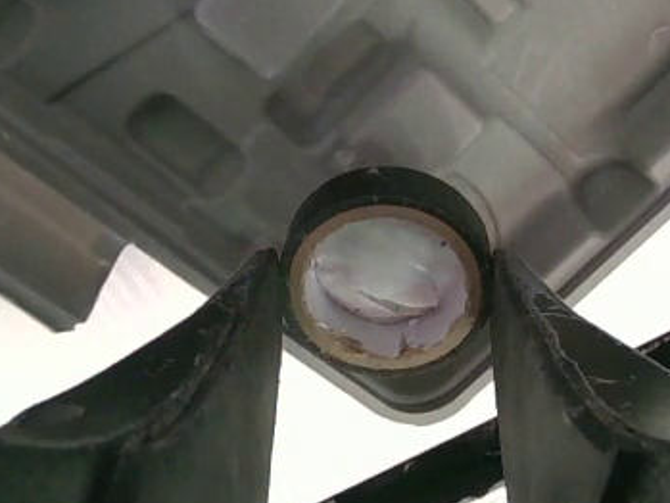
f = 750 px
how far between point (125,404) and point (576,47)
Report lengths in centimetres.
approximately 12.1 centimetres
What distance is point (148,156) from the camera at in centimetres?
approximately 15.9 centimetres
In this picture, how far from the camera is point (125,404) in centimetres?
approximately 8.2 centimetres
I'd like to know the distance between point (148,156) and point (83,85). Report lengths in centimetres.
approximately 1.9 centimetres
how far away is point (83,85) from the camera in this shot
Report lengths in centimetres.
approximately 15.0 centimetres
I'm wondering how far point (340,267) is from point (194,463). Report lengths in centimetres.
approximately 6.8 centimetres
Compute the depth of point (340,267) in camera coordinates. Report lengths in centimetres.
approximately 14.7 centimetres
Could you estimate how far point (162,108) is from the camera in centimetres?
approximately 15.4 centimetres
